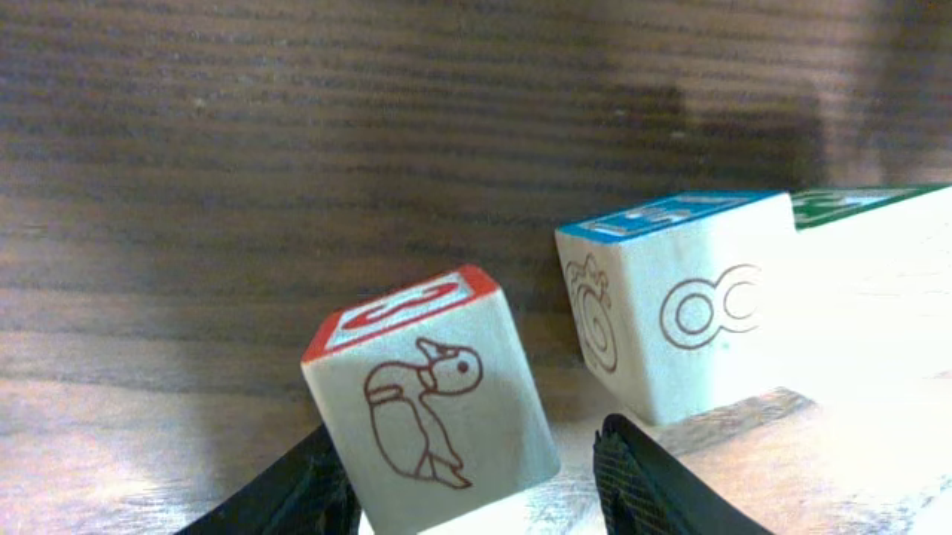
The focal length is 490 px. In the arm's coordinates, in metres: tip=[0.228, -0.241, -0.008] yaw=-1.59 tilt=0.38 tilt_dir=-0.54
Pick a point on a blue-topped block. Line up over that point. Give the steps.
Blue-topped block: at (677, 305)
Where the gripper would land: (474, 438)
Gap right in the picture ≈ 0.026 m
Gap up in the picture ≈ 0.031 m
Picture right, in the arm's axes = (cos(yaw), sin(yaw)) = (cos(-1.59), sin(-1.59)) = (-0.019, -1.000)
Picture up, in the arm's axes = (-sin(yaw), cos(yaw)) = (1.000, -0.019)
Move = gap right × picture right + gap up × picture up = 0.026 × (-0.019, -1.000) + 0.031 × (1.000, -0.019) = (0.031, -0.027) m
Goal = tip + move = (0.228, -0.241) + (0.031, -0.027) = (0.259, -0.268) m
Distance to move = √(0.031² + (-0.027)²) = 0.041 m
Already lined up (within 0.02 m)? 0.041 ≥ 0.02, so no
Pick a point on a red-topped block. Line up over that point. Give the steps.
Red-topped block: at (433, 393)
Where the gripper would land: (474, 438)
Gap right in the picture ≈ -0.010 m
Gap up in the picture ≈ 0.020 m
Picture right, in the arm's axes = (cos(yaw), sin(yaw)) = (cos(-1.59), sin(-1.59)) = (-0.019, -1.000)
Picture up, in the arm's axes = (-sin(yaw), cos(yaw)) = (1.000, -0.019)
Move = gap right × picture right + gap up × picture up = -0.010 × (-0.019, -1.000) + 0.020 × (1.000, -0.019) = (0.020, 0.010) m
Goal = tip + move = (0.228, -0.241) + (0.020, 0.010) = (0.248, -0.231) m
Distance to move = √(0.020² + 0.010²) = 0.022 m
Already lined up (within 0.02 m)? 0.022 ≥ 0.02, so no
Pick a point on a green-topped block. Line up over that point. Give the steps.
Green-topped block: at (878, 284)
Where the gripper would land: (474, 438)
Gap right in the picture ≈ 0.063 m
Gap up in the picture ≈ 0.033 m
Picture right, in the arm's axes = (cos(yaw), sin(yaw)) = (cos(-1.59), sin(-1.59)) = (-0.019, -1.000)
Picture up, in the arm's axes = (-sin(yaw), cos(yaw)) = (1.000, -0.019)
Move = gap right × picture right + gap up × picture up = 0.063 × (-0.019, -1.000) + 0.033 × (1.000, -0.019) = (0.032, -0.064) m
Goal = tip + move = (0.228, -0.241) + (0.032, -0.064) = (0.260, -0.305) m
Distance to move = √(0.032² + (-0.064)²) = 0.072 m
Already lined up (within 0.02 m)? 0.072 ≥ 0.02, so no
